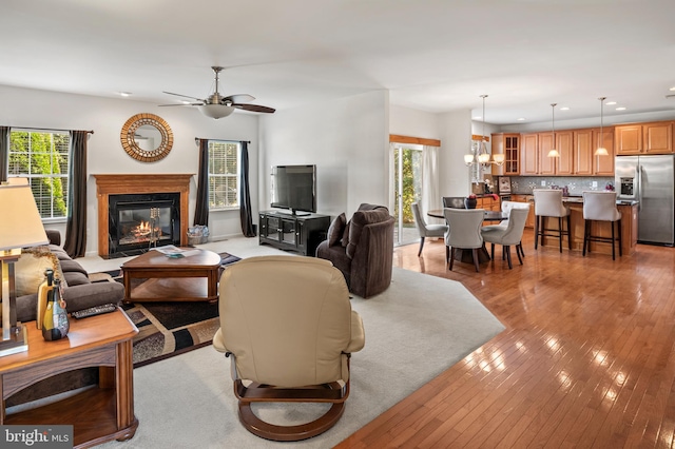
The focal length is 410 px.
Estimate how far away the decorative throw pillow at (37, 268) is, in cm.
242.8
